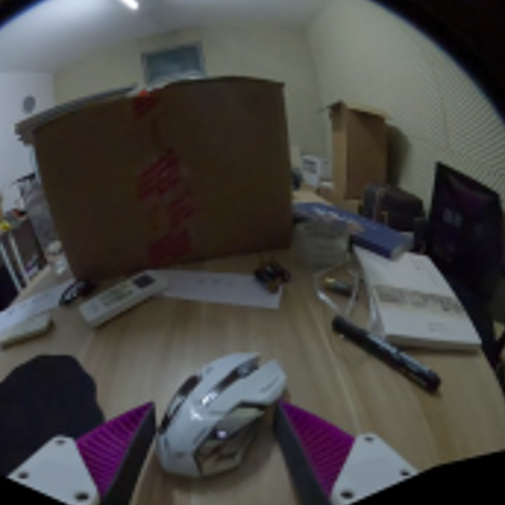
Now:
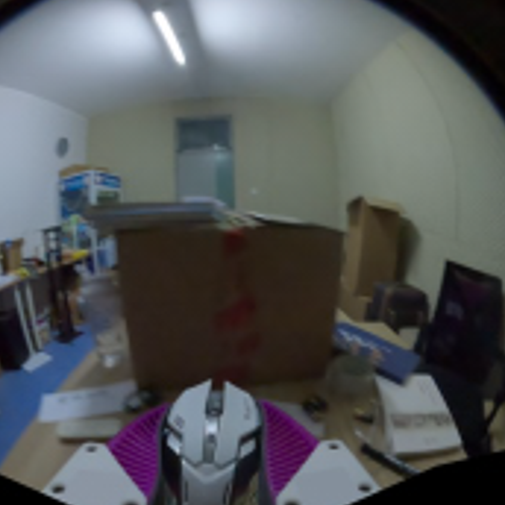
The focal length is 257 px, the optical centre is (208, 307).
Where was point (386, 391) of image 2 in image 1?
[368, 263]
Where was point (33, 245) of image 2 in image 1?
[13, 198]
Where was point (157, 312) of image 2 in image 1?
[77, 191]
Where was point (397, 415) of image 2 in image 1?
[385, 287]
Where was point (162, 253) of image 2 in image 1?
[75, 133]
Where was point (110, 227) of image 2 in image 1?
[30, 131]
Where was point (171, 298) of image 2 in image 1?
[88, 172]
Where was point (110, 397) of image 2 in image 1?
[50, 297]
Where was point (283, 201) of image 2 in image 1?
hidden
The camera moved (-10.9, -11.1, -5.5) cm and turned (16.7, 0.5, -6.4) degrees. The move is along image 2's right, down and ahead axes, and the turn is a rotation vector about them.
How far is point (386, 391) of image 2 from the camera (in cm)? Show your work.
Match in image 1: (368, 263)
Lens distortion: too large to triangulate
Depth ≈ 40.7 cm
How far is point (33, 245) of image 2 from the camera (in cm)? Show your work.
Match in image 1: (13, 198)
Lens distortion: too large to triangulate
Depth ≈ 254.4 cm
